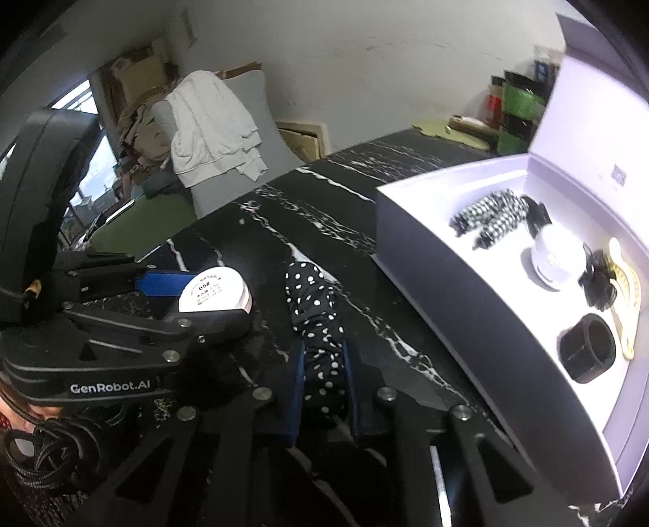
Input: Say how far pixel x=444, y=464 is from pixel x=319, y=431. Measure in inches. Format: JSON
Output: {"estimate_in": 2.7}
Input: Straight-line distance, pixel x=375, y=119 to pixel x=249, y=337 (inches)? Format: JSON
Output: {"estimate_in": 27.6}
Input: Is it the case that pixel x=319, y=431 is closer to the camera than pixel x=375, y=119? Format: JSON
Output: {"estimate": true}
